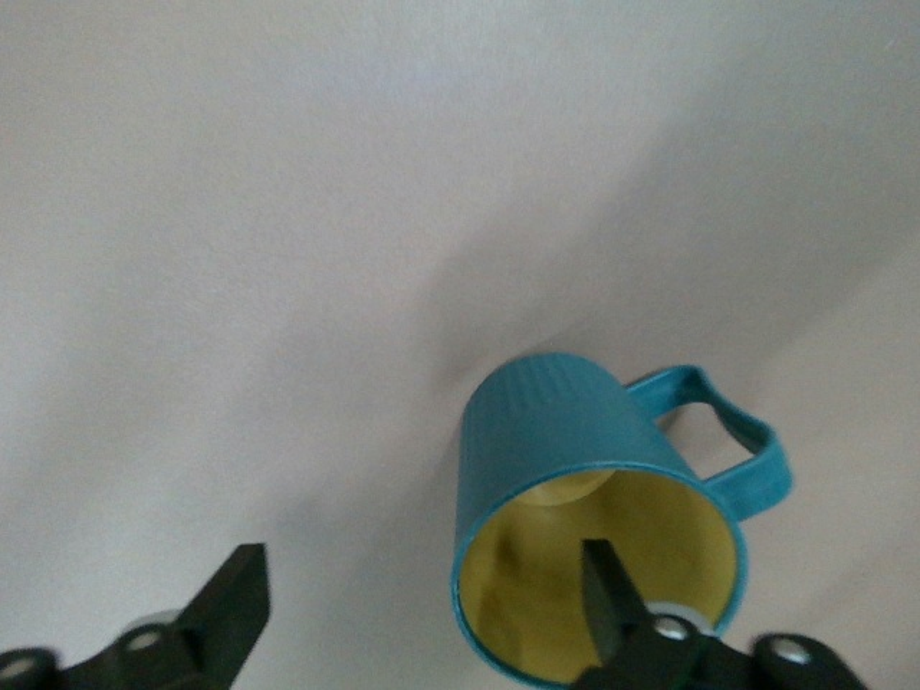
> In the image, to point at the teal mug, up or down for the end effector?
up
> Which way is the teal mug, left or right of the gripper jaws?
right
